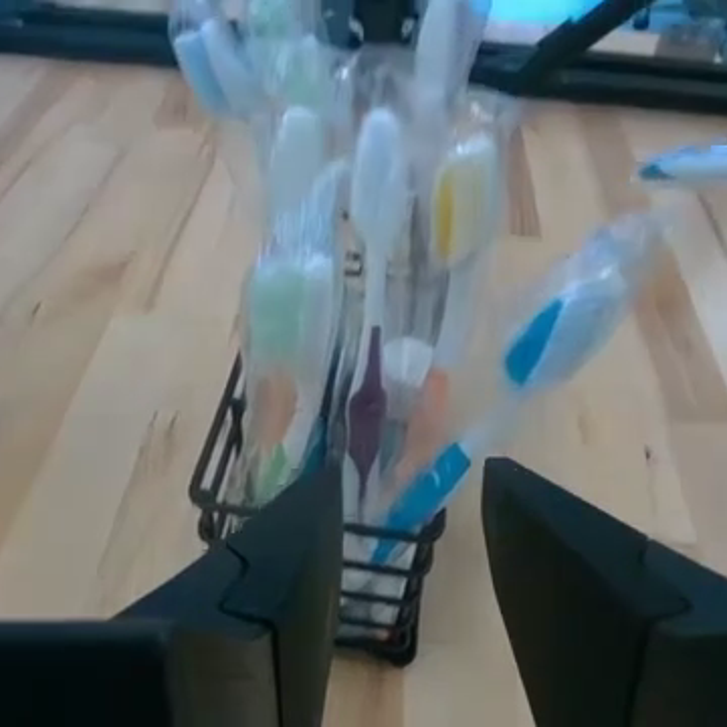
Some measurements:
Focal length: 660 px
fingers to the toothbrush @ column 380, row 172 forward along the approach axis ... 7 cm
wrist-cam fingertip alignment to the toothbrush @ column 380, row 172 ... 1 cm to the left; 5 cm up
